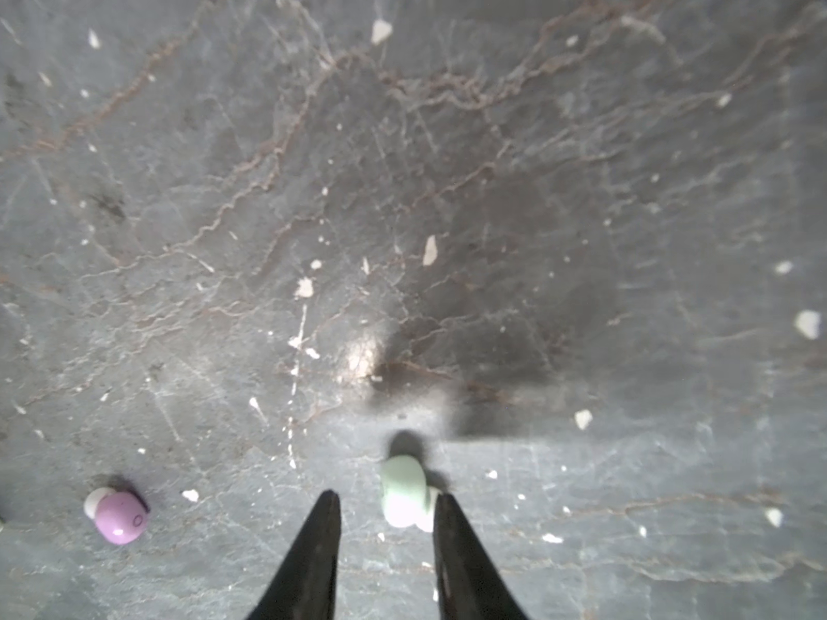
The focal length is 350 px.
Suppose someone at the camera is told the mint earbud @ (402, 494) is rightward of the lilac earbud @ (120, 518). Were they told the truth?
Yes.

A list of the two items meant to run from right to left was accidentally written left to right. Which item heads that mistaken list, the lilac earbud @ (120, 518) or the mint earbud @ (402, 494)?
The lilac earbud.

